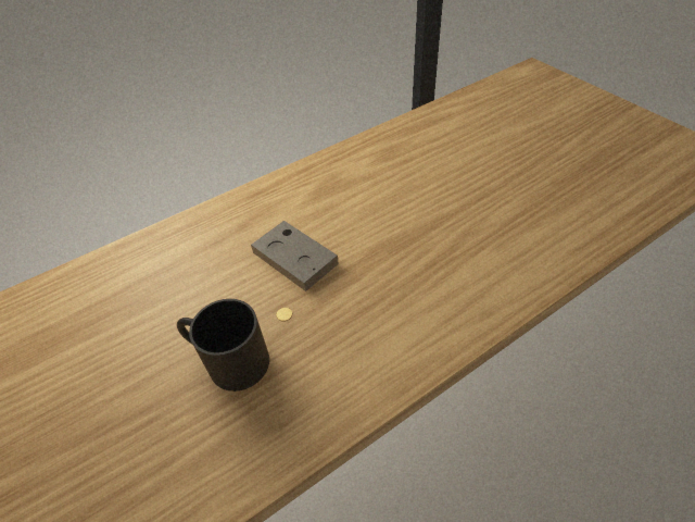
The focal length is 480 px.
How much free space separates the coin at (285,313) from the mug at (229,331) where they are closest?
0.042 metres
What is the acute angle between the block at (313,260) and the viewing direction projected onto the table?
44 deg
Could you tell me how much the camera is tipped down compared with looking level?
48 deg
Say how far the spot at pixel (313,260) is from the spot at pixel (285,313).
0.094 metres
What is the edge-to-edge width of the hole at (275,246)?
0.027 metres
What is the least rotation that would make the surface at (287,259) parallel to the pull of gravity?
90 deg
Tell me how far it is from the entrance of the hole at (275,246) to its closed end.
0.003 metres
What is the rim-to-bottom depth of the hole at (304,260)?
0.003 metres
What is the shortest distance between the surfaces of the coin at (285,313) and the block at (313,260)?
0.038 metres
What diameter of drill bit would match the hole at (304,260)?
0.019 metres
